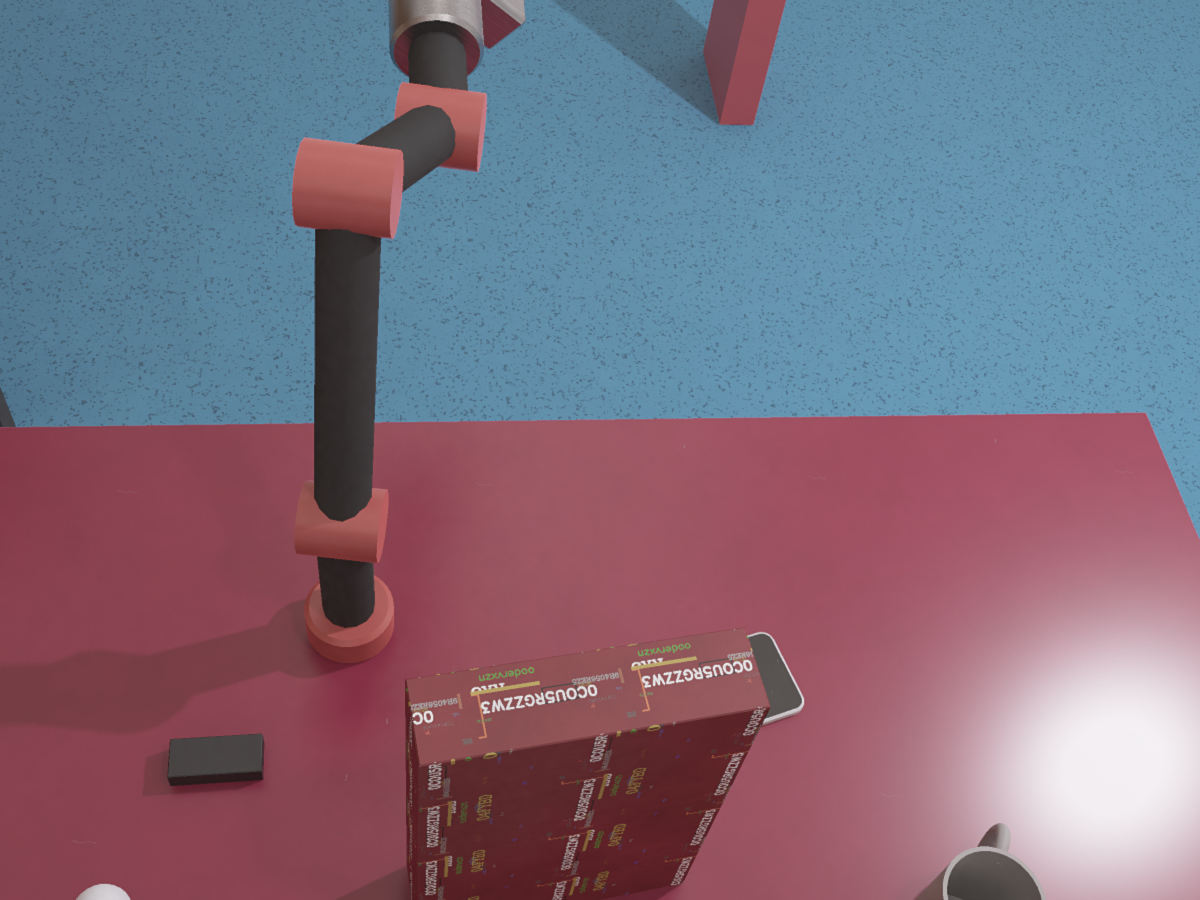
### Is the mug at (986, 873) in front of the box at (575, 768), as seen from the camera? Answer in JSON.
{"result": false}

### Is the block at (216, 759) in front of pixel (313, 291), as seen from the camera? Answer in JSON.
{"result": true}

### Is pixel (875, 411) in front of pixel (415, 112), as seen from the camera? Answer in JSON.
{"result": false}

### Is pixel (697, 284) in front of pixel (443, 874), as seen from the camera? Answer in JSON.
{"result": false}

